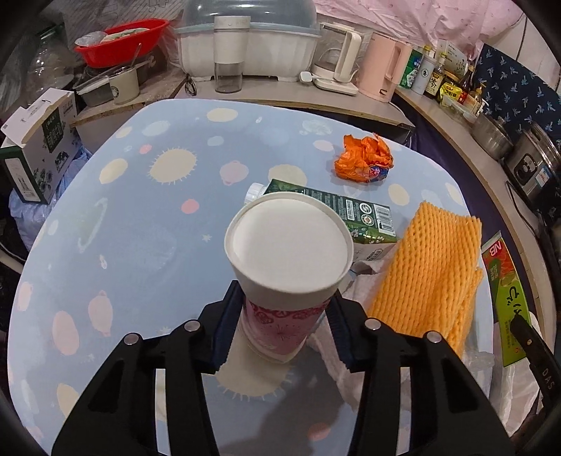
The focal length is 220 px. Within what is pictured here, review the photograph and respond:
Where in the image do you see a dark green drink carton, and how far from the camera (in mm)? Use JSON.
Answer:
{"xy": [354, 210], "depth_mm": 173}

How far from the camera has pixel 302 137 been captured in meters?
0.303

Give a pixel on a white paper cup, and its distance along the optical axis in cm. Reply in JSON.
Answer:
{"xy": [288, 253], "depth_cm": 8.1}

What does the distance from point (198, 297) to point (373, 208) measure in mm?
169

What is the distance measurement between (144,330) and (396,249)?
22.2 cm

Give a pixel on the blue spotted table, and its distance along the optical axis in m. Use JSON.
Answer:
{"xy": [140, 210], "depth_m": 0.198}

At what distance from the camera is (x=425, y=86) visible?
60.9 cm

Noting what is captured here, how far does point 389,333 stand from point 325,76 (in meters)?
0.693

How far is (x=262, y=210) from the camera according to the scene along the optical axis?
92mm

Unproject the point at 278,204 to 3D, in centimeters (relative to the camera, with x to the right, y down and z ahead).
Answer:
(-0.1, -1.0, 9.5)

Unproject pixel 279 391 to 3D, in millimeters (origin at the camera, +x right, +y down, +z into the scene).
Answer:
(-1, 126, 132)

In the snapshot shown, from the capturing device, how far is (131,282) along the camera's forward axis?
15.7 centimetres

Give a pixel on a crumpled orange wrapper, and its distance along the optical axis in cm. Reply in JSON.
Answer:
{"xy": [363, 160], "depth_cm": 23.5}

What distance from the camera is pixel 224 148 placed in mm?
268

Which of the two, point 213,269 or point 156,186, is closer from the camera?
point 213,269

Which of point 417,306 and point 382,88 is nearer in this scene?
point 417,306

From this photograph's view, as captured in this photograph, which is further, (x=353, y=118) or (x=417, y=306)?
(x=353, y=118)

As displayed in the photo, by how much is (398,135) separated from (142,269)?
718 mm

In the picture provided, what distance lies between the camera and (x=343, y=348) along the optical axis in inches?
2.79

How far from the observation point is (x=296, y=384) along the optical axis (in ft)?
0.447

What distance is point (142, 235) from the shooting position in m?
0.184
